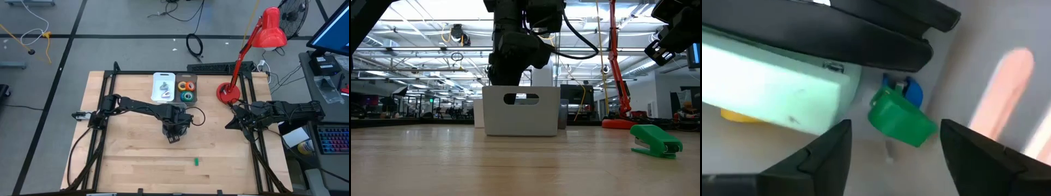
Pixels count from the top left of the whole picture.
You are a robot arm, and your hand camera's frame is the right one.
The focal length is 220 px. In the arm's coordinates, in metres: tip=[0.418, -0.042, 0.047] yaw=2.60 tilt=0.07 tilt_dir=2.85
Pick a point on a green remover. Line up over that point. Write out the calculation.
Green remover: at (901, 119)
Spot straight below the gripper: (889, 108)
Error right in the picture: about 0.007 m
Error up in the picture: about -0.008 m
Picture right, in the arm's axes = (cos(yaw), sin(yaw)) = (cos(2.60), sin(2.60)) = (-0.857, 0.516)
Picture up, in the arm's axes = (-sin(yaw), cos(yaw)) = (-0.516, -0.857)
Move = error right * picture right + error up * picture up = 0.007 * (-0.857, 0.516) + (-0.008) * (-0.516, -0.857) = (-0.002, 0.010) m
Goal = tip + move = (0.418, -0.042) + (-0.002, 0.010) = (0.416, -0.032) m
Length of the move = sqrt((-0.002)^2 + 0.010^2) = 0.010 m
Lined up already (within 0.02 m)? 0.010 < 0.02, so yes
